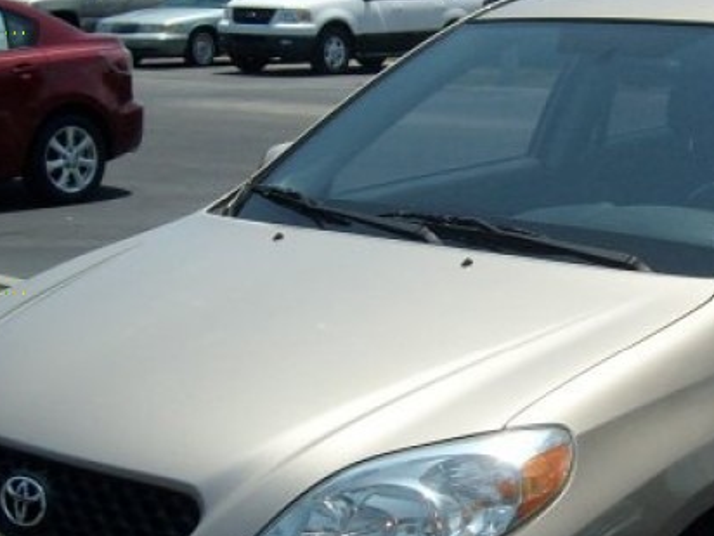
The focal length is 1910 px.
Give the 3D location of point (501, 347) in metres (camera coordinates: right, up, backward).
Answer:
(0.29, -0.16, -3.79)

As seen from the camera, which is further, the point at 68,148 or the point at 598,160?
the point at 68,148

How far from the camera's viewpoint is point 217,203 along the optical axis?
5345 mm

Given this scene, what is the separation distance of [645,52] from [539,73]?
34 cm

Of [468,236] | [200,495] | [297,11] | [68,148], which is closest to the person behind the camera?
[200,495]

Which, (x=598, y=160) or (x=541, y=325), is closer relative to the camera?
(x=541, y=325)

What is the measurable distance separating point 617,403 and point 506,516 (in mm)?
367

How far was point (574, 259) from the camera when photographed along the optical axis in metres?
4.29

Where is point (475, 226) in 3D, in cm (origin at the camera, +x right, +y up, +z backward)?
(28, 10, -456)

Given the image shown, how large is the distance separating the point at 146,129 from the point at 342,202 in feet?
54.8

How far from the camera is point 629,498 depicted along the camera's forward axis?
356 cm

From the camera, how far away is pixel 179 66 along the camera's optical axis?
3491cm

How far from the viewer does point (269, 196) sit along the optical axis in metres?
5.14

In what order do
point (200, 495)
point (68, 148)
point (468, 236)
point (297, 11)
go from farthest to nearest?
point (297, 11)
point (68, 148)
point (468, 236)
point (200, 495)

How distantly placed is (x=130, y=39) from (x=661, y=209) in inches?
1172

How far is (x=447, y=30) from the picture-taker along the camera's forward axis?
568 centimetres

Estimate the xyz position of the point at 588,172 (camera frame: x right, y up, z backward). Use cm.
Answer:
(57, 24, -472)

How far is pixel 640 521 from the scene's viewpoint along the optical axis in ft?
11.7

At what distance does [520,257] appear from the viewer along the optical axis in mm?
4341

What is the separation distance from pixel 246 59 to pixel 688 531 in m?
28.7

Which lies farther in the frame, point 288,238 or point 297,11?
point 297,11

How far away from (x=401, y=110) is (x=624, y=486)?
6.56 ft

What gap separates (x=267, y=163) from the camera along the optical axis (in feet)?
17.6
